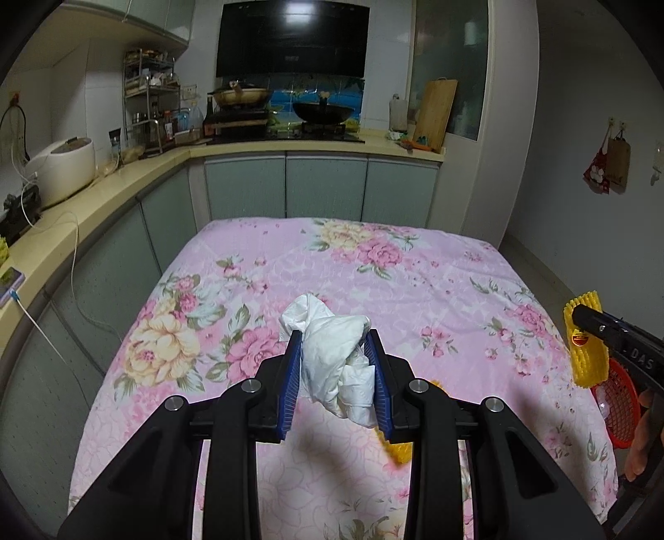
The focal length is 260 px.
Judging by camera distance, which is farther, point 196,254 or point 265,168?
point 265,168

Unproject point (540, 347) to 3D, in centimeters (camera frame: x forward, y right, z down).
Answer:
(27.5, 31.2, 10.6)

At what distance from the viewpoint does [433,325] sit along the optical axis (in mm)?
317

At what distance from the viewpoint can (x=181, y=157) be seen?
31.83 inches

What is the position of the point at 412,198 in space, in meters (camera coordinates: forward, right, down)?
(1.210, 0.409, -0.390)

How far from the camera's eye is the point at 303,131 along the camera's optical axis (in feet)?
3.992

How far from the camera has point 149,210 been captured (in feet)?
2.084

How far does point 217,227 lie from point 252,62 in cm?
124.5

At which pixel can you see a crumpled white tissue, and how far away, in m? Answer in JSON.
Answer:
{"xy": [332, 353], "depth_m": 0.096}

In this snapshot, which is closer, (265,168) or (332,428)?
(332,428)

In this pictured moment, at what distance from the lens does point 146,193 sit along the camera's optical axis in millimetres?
602

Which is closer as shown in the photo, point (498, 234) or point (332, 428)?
point (332, 428)

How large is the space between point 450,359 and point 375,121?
1606mm

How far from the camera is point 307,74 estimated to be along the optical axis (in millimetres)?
1185

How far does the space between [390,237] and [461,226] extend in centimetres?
74.0

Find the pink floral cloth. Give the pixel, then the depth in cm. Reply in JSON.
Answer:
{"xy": [291, 270], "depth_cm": 38.4}

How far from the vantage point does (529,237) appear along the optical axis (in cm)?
188.3

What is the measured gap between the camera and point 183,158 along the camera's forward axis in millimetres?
832

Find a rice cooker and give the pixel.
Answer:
[62, 170]

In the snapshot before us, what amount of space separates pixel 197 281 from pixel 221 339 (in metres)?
0.117
